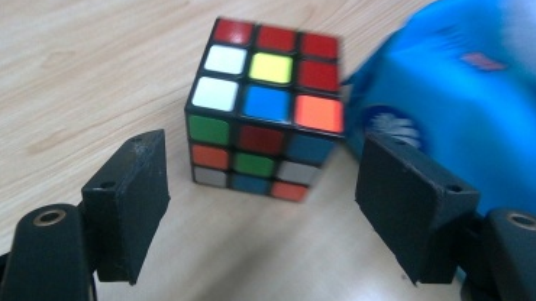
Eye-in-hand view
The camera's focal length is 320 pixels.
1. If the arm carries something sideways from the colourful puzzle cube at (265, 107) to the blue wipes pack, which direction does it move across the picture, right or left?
right
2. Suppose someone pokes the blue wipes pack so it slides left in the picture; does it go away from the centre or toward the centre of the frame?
toward the centre
